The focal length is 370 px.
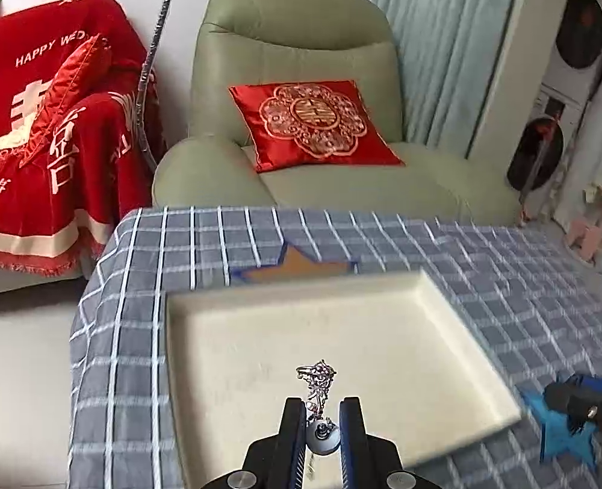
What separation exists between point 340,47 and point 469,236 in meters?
0.999

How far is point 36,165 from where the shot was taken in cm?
79.1

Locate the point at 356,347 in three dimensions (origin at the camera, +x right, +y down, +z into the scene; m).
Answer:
(0.054, 0.100, 0.349)

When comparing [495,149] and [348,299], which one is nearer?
[348,299]

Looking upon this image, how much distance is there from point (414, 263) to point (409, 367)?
0.188 metres

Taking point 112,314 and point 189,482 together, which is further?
point 112,314

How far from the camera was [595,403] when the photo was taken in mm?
142

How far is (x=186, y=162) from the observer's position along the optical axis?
807 millimetres

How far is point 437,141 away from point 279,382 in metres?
1.260

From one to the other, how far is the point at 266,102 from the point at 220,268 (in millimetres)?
764

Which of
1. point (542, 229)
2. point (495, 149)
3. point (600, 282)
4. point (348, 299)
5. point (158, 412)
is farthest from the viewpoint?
point (542, 229)

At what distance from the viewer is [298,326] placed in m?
0.364

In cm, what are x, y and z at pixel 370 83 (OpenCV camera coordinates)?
(24.7, -61.5, 129.2)

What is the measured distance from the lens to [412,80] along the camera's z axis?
54.16 inches

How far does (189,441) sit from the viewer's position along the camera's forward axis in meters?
0.244

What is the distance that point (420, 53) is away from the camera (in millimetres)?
1311

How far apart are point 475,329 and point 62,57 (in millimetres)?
1532

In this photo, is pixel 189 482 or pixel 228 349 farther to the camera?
pixel 228 349

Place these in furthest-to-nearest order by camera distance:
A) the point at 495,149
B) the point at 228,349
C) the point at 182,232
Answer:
the point at 495,149
the point at 182,232
the point at 228,349

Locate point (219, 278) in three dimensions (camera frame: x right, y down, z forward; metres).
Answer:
(-0.092, 0.037, 0.414)

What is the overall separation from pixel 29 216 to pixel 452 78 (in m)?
1.394

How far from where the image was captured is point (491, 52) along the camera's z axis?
1084 millimetres

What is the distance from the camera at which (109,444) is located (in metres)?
0.232
